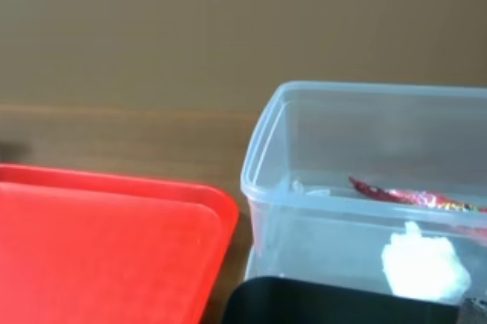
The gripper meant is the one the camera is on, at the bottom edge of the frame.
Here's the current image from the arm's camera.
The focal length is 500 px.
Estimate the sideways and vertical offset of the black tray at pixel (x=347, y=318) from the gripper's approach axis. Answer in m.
0.079 meters right; 0.150 meters down.

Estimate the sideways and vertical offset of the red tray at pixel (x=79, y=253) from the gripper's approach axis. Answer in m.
0.111 meters left; 0.176 meters down.

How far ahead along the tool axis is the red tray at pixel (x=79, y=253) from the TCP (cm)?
25.1 centimeters.

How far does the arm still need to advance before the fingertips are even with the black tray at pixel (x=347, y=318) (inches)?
6.1 inches.

